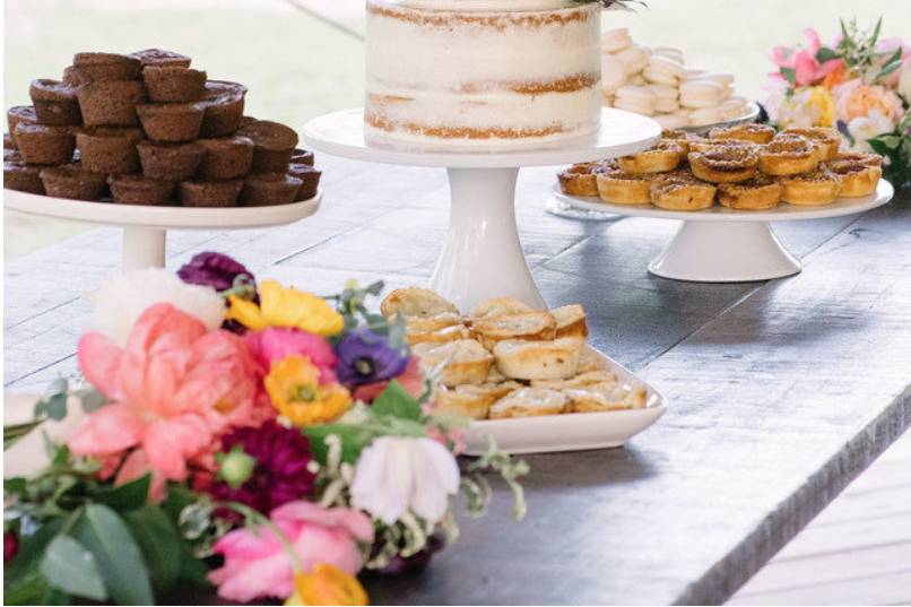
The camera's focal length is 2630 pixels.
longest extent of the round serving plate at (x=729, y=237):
1.0 feet
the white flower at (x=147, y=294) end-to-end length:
0.3 feet
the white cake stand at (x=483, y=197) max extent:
1.0 feet
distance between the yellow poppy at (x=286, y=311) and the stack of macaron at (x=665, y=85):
4.2 feet
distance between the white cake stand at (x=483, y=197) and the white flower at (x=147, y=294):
2.2 feet
